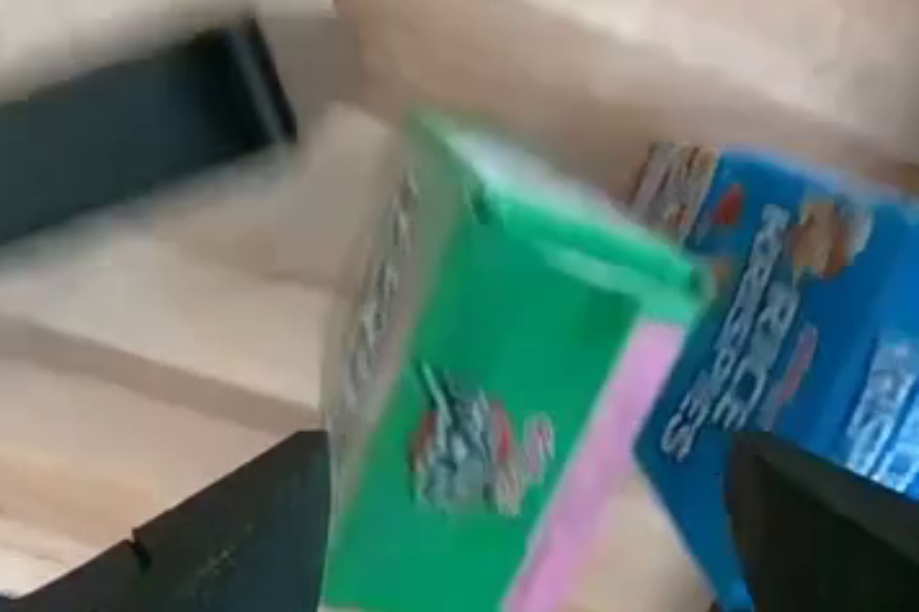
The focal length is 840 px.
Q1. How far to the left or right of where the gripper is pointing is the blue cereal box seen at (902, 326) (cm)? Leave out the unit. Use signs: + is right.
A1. 6

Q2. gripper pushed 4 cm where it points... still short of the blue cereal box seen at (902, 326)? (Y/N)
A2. N

